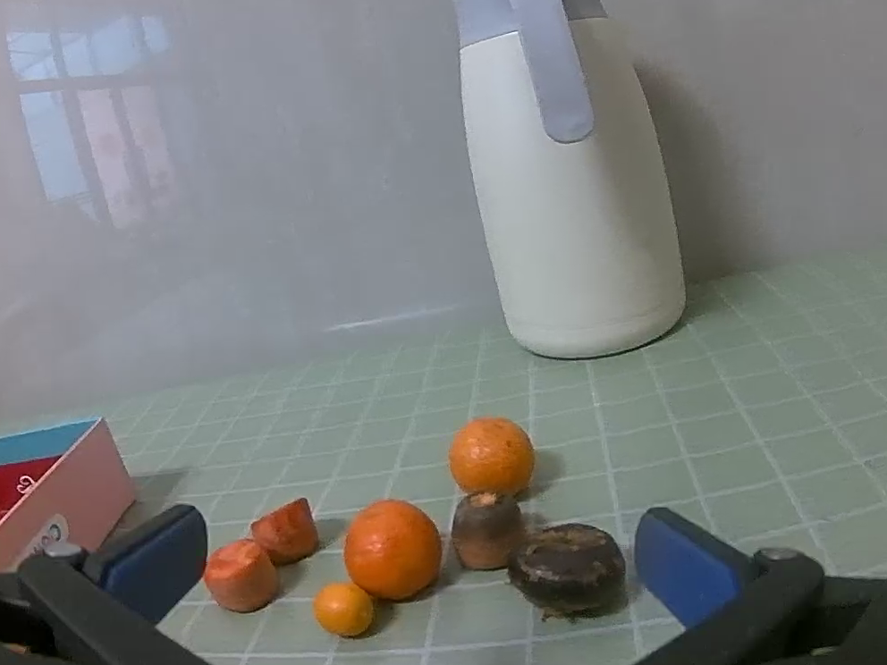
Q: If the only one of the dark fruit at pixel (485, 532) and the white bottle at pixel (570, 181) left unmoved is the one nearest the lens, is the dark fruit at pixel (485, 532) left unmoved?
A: yes
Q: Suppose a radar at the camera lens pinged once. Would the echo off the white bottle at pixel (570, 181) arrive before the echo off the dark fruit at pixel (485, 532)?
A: no
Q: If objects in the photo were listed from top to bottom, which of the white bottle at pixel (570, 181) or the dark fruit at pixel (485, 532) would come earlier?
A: the white bottle
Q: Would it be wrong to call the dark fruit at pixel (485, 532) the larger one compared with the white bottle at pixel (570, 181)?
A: yes
